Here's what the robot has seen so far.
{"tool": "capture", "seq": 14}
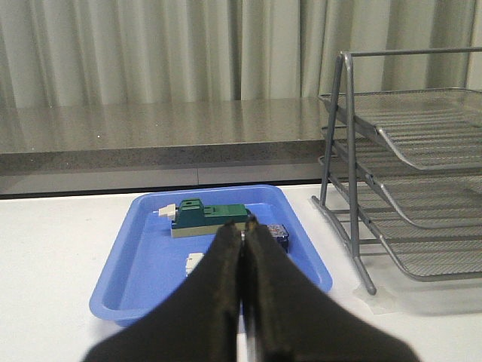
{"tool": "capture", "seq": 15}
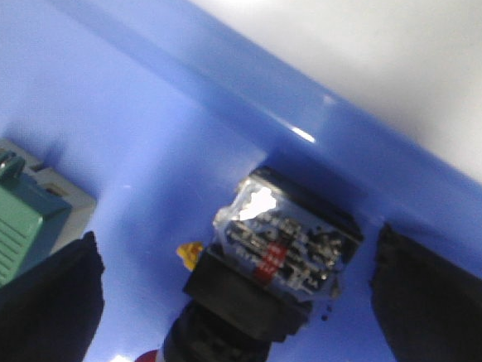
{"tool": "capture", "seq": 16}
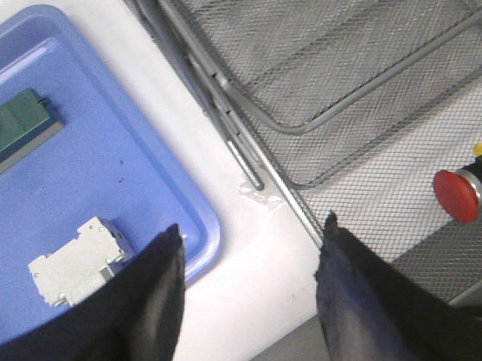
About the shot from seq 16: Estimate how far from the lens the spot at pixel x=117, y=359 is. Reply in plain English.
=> Maybe 0.071 m.
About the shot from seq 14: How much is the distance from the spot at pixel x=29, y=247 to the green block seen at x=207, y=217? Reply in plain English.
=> The distance is about 0.275 m.
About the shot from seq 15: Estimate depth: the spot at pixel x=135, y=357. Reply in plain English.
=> The depth is 0.157 m.
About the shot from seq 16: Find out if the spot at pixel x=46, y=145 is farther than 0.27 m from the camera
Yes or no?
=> yes
